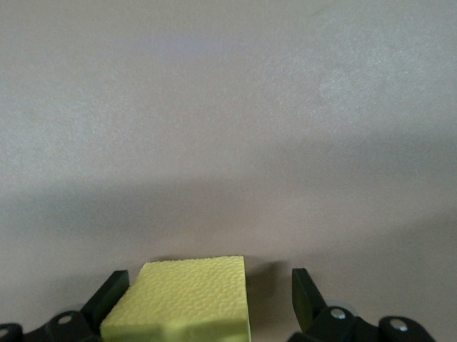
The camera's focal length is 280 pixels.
lateral delta fingertips to the grainy yellow cube at column 183, row 298
Use a full sentence.
Seen from the wrist camera, the grainy yellow cube at column 183, row 298 is offset from the fingertips by 0.011 metres to the left.
